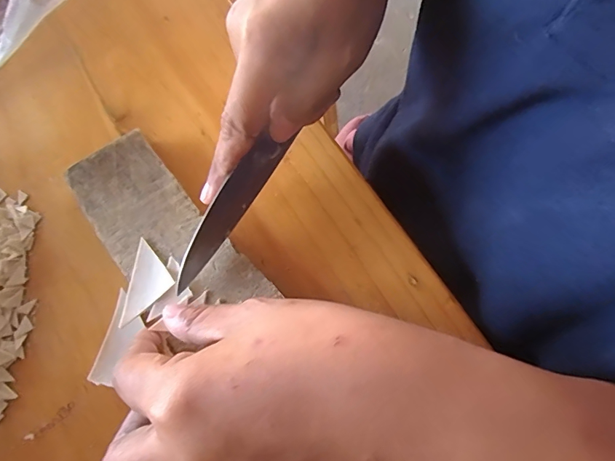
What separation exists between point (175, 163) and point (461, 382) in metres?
0.199

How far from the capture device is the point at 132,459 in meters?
0.156

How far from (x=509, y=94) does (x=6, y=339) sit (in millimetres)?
273

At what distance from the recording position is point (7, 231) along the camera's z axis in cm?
24.0

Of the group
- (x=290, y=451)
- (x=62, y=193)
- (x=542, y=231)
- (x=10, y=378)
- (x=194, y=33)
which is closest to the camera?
(x=290, y=451)

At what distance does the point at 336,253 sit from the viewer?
24.1 cm

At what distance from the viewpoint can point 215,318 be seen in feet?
0.596

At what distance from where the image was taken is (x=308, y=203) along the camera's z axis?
0.251 m

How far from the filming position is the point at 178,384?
0.141 metres

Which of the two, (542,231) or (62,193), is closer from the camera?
(542,231)

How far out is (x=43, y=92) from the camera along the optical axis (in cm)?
27.8

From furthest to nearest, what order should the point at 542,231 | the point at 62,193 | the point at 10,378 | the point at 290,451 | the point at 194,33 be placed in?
the point at 194,33, the point at 62,193, the point at 10,378, the point at 542,231, the point at 290,451

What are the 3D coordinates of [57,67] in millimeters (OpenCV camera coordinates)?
(-165, -107, 281)

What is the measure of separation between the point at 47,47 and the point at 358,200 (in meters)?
0.231

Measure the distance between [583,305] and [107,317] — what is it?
0.728 ft

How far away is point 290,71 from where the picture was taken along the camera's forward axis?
0.651ft

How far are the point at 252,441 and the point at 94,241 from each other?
160 mm

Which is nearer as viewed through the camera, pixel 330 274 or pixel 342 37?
pixel 342 37

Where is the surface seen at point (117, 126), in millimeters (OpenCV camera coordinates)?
(-120, -66, 271)

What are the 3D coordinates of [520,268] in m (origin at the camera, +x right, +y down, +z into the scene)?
(0.097, 0.017, 0.199)

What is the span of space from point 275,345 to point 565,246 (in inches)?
4.89

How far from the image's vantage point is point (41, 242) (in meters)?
0.243

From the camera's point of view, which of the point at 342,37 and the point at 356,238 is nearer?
the point at 342,37
